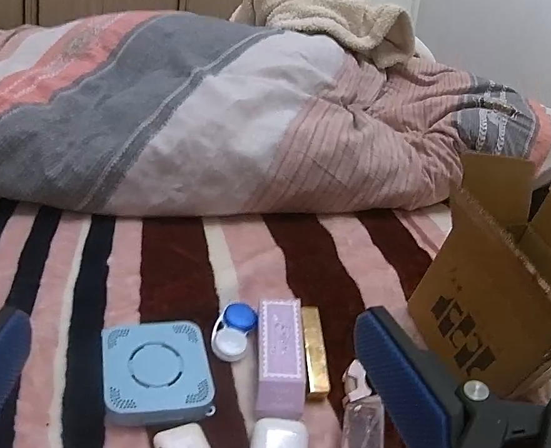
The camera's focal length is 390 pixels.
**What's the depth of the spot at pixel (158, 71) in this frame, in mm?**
518 millimeters

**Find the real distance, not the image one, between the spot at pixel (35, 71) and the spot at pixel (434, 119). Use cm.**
71.2 centimeters

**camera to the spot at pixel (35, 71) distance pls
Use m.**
0.514 meters

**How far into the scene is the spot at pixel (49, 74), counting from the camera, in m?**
0.507 meters

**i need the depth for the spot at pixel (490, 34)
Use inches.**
78.7 inches

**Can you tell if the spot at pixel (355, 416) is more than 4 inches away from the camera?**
yes

